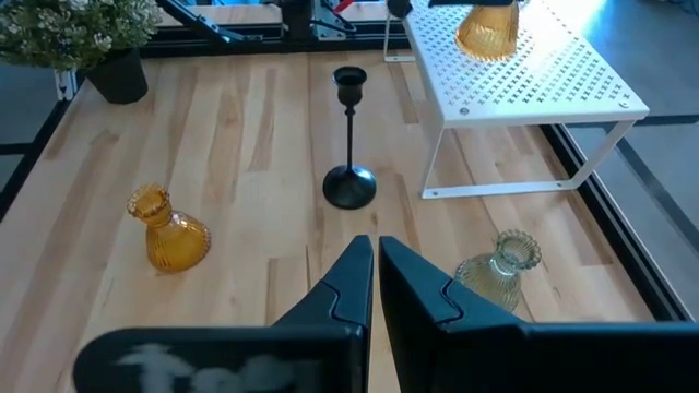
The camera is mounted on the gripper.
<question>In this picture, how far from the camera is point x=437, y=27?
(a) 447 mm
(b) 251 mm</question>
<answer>(a) 447 mm</answer>
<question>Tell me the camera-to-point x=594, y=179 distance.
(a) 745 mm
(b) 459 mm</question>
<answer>(b) 459 mm</answer>
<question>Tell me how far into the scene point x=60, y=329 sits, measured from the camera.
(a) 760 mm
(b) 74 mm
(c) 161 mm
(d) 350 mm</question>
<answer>(d) 350 mm</answer>
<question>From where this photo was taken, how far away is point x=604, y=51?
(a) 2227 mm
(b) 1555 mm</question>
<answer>(a) 2227 mm</answer>
